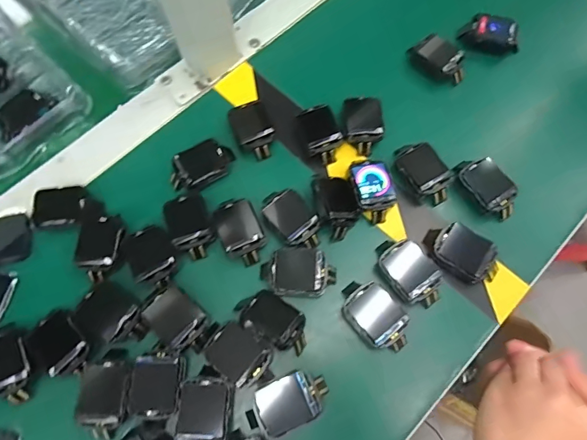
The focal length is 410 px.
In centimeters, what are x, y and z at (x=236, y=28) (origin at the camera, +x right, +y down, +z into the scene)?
(-5.3, -17.9, 38.8)

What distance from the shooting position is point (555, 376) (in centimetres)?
31.7

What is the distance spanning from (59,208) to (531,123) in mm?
660

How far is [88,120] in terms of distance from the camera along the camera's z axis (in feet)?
1.21

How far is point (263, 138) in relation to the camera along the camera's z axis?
0.34 meters

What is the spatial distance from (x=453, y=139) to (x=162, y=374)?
0.66 metres

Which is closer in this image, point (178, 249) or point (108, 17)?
point (178, 249)

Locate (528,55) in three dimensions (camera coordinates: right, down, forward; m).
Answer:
(0.342, -0.240, 0.605)

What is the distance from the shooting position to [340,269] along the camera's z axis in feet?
1.04

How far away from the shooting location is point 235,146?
347 millimetres

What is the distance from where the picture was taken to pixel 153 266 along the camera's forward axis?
29.6cm

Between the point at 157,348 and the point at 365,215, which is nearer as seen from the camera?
the point at 157,348

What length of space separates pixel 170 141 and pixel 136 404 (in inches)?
7.97

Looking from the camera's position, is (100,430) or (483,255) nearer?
(100,430)

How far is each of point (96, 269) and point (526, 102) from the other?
2.114 ft

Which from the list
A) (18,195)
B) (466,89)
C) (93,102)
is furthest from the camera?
(466,89)

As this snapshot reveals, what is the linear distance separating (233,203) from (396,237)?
5.03 inches

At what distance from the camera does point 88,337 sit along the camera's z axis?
11.06 inches

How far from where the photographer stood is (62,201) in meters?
0.32

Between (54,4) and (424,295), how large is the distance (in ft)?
1.38

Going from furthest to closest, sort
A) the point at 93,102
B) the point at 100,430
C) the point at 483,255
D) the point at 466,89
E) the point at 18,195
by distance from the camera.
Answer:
the point at 466,89 → the point at 93,102 → the point at 18,195 → the point at 483,255 → the point at 100,430

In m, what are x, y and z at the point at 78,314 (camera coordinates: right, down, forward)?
(-0.149, 0.065, 0.287)

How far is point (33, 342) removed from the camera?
0.914ft
